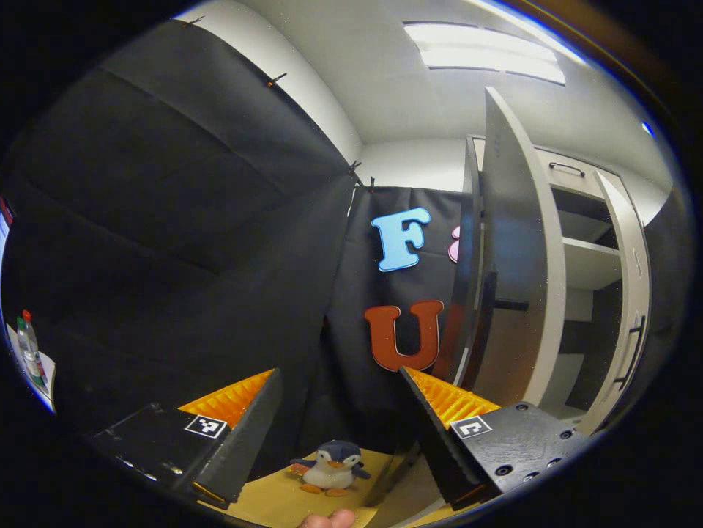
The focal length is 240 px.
Depth estimate for pixel <367, 231>, please. No need to be exact.
Answer:
about 113 cm
How far is pixel <330, 122> from pixel <339, 319>? No need to be exact.
Answer:
about 176 cm
Tell me the distance from the camera to pixel <382, 149>. No need to be exact.
Answer:
about 213 cm
Along the viewing direction, how far away is pixel <362, 353>? No need to be exact.
Answer:
about 90 cm
Which of pixel <330, 122> or pixel <395, 160> is the shorter distance from the camera?
Answer:
pixel <330, 122>
what depth is pixel <339, 319> at
No need to be exact.
Answer:
about 96 cm
I'd like the distance from the camera to pixel <326, 177>. No need to be exact.
Answer:
about 97 cm
